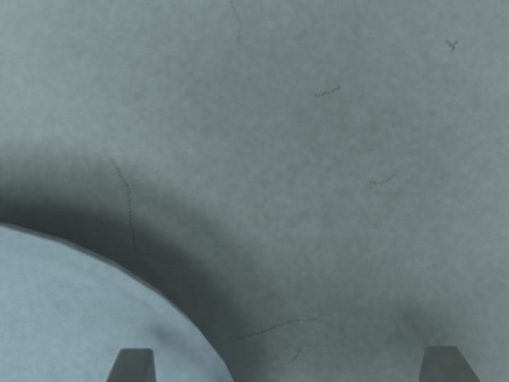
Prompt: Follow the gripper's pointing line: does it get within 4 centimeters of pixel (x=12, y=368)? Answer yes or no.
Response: No

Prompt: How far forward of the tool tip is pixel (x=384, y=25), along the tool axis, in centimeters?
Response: 2.1 centimeters

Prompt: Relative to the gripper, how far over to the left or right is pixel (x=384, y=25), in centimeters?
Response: Right by 2.0 centimeters

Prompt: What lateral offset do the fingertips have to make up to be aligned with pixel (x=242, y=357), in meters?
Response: Left by 0.011 meters

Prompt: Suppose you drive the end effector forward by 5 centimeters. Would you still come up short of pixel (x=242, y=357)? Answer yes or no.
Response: No

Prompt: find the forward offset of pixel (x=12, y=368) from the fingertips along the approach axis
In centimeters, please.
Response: 1.6 centimeters

